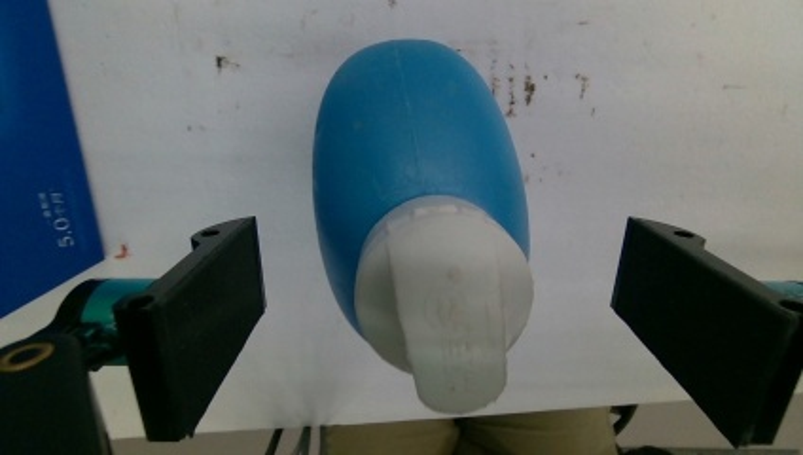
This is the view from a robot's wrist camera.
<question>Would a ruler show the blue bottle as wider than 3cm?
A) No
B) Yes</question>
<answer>B) Yes</answer>
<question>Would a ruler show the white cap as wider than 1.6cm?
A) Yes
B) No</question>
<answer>A) Yes</answer>
